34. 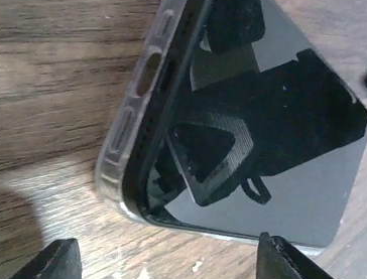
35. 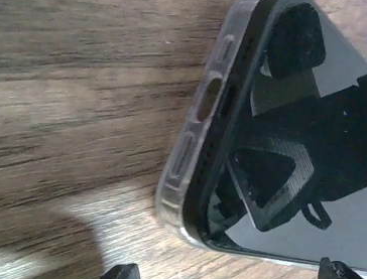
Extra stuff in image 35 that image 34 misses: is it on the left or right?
Left
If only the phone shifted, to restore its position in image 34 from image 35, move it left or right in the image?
Left
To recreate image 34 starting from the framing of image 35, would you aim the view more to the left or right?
Right
